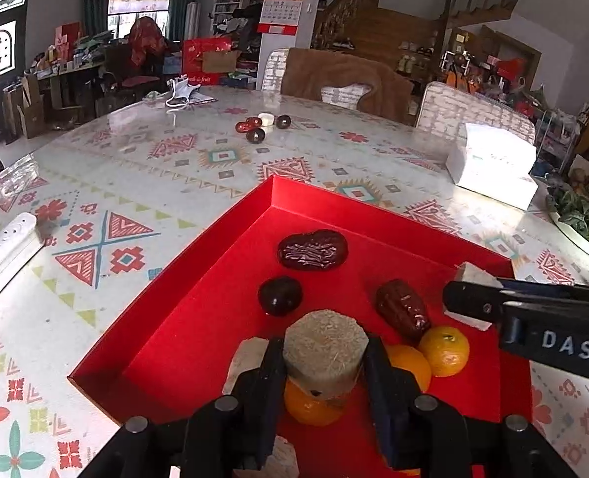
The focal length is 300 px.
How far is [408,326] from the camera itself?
0.178 meters

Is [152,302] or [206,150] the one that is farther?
[206,150]

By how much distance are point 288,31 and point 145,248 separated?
2.597 m

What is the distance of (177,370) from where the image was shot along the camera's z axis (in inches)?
6.08

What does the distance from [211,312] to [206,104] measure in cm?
56.8

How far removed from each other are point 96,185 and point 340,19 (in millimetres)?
4033

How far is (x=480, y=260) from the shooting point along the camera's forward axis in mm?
232

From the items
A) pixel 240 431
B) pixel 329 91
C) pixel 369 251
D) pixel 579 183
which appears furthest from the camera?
pixel 579 183

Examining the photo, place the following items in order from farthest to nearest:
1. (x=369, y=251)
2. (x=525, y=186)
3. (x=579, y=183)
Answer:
(x=579, y=183) > (x=525, y=186) > (x=369, y=251)

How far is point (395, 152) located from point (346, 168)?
14.0 centimetres

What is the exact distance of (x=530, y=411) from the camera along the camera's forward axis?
11.0 centimetres

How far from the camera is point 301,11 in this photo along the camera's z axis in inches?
79.28

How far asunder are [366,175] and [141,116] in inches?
18.65

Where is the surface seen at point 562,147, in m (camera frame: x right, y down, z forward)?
(3.323, -1.284, 2.597)

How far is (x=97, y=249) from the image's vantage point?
0.230 m

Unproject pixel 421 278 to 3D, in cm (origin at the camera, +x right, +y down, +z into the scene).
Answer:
(10.6, 3.2, 23.7)

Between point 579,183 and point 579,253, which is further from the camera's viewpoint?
point 579,183

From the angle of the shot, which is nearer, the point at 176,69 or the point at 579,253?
the point at 579,253

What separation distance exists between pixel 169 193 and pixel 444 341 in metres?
0.291

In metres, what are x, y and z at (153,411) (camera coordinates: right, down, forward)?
(-0.079, 0.090, 0.132)

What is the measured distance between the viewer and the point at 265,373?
88mm

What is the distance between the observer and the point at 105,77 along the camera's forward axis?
8.120 feet

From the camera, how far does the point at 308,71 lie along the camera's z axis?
0.857m
